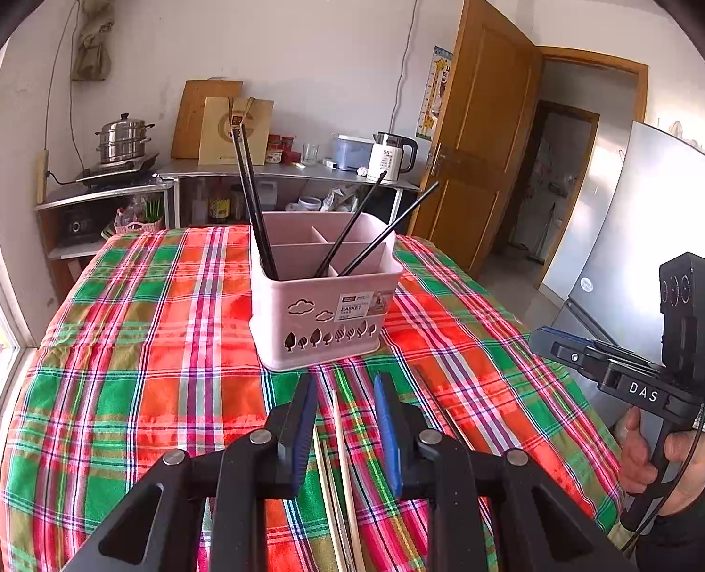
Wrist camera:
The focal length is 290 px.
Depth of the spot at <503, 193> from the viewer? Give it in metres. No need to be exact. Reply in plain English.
Looking through the camera, the spot at <503, 193> is about 1.69 meters away.

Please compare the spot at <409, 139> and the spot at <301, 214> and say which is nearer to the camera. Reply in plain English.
Between the spot at <409, 139> and the spot at <301, 214>, the one that comes first in depth is the spot at <301, 214>.

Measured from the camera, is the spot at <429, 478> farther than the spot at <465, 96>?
No

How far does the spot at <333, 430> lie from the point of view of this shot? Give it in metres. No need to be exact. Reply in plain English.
The estimated depth of the spot at <333, 430> from the camera is 0.24 meters.

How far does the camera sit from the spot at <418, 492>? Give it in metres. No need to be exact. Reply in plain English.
Looking through the camera, the spot at <418, 492> is about 0.06 meters away.

